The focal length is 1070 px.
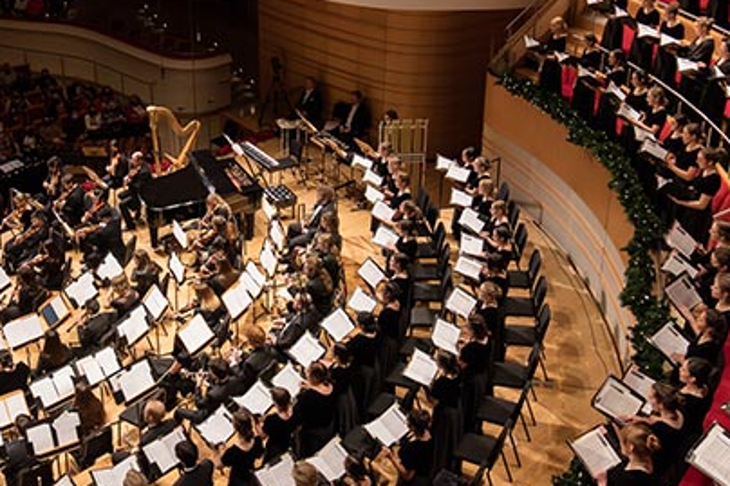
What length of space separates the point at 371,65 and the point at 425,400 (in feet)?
40.3

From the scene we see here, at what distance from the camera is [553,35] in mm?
16001

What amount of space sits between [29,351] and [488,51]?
36.1 ft

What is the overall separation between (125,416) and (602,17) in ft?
31.1

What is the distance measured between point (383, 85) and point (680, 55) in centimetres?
879

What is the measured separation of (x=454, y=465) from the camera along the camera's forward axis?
922cm

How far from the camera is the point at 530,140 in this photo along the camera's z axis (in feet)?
52.2

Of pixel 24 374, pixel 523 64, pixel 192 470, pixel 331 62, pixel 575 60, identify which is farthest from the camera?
pixel 331 62

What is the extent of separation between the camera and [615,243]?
13.2 m

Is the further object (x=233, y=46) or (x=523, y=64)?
(x=233, y=46)

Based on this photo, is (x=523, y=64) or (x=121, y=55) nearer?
(x=523, y=64)

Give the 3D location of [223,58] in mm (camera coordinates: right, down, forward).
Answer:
(-3023, -3928, 22411)

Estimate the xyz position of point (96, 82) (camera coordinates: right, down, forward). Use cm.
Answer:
(-607, -364, 2352)

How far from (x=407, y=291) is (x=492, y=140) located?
20.6ft

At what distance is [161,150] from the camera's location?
63.4ft

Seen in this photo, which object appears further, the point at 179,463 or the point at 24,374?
the point at 24,374

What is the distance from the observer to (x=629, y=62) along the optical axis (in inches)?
539

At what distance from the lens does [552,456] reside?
424 inches

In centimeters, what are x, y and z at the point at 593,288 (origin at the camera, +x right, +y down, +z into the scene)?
(284, 54, 1414)

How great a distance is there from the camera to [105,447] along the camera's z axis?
913 centimetres

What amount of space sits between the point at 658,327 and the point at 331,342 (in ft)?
9.62

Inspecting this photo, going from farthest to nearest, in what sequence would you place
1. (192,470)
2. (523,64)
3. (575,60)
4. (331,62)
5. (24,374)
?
(331,62) > (523,64) > (575,60) > (24,374) > (192,470)

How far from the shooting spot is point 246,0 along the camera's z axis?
83.3 ft
